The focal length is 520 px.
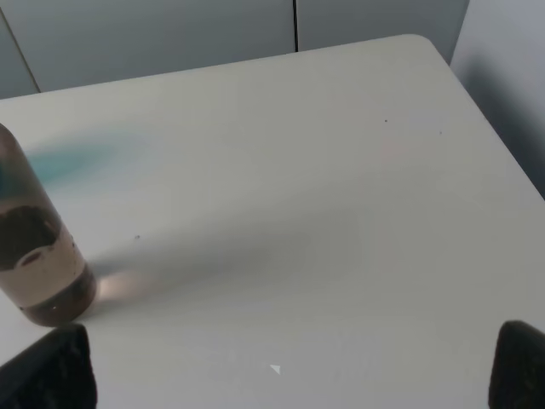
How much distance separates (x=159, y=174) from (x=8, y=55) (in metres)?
0.380

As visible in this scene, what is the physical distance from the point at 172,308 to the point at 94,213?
0.137 metres

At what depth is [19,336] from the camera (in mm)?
409

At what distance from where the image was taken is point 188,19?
0.718 m

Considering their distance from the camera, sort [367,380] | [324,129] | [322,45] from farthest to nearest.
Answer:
1. [322,45]
2. [324,129]
3. [367,380]

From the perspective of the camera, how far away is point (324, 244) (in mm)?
449

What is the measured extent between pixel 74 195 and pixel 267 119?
0.703ft

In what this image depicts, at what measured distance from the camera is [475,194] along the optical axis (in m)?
0.477

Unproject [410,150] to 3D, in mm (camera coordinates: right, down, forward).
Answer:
(137, -56, 523)

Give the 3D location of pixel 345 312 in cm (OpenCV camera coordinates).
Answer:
(5.5, 8.3, 40.3)

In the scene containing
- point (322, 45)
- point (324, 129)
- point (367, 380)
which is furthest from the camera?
point (322, 45)

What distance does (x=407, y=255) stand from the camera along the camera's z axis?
1.428ft

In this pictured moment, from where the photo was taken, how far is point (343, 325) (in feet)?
1.295

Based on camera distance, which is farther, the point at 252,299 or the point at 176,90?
the point at 176,90

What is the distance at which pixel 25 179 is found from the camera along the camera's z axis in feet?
1.094

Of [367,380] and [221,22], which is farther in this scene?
[221,22]

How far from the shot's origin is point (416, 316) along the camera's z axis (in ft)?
1.295

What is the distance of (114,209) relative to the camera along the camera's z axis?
493mm

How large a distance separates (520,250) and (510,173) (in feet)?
0.307

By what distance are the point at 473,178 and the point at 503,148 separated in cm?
5.6

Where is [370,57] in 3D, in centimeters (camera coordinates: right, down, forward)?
(11.7, -18.2, 64.0)

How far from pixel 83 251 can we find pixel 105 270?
3.1 centimetres

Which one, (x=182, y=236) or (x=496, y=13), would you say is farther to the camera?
(x=496, y=13)
